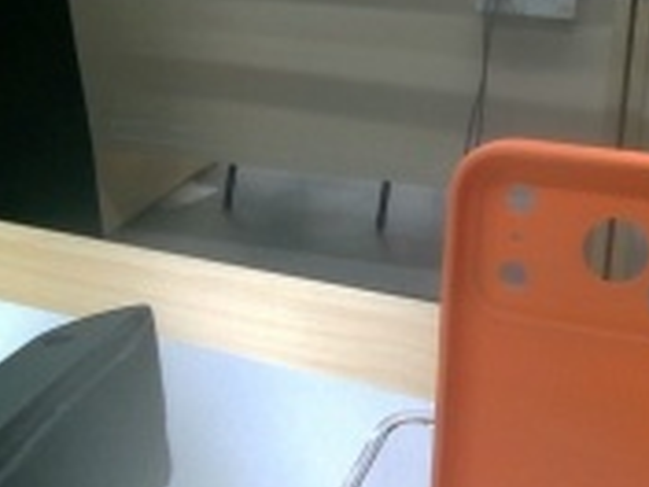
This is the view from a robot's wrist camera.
The spot at column 164, row 23 is at a depth of 5.3 feet.
Out of the spot at column 178, row 112 and the spot at column 90, row 260, the one further from the camera is the spot at column 178, row 112.
The estimated depth of the spot at column 171, row 112 from the camera is 5.7 feet.
Subtracting the depth of the spot at column 138, row 392 from that of the spot at column 282, row 31 gives 4.7 feet.
The photo places the spot at column 363, row 123 at a depth of 5.1 feet.
Going straight from the spot at column 138, row 392 to the spot at column 164, row 23 covers 5.3 feet.
The distance separating the spot at column 171, row 112 and the spot at column 363, row 123 is roughly 1.4 feet.
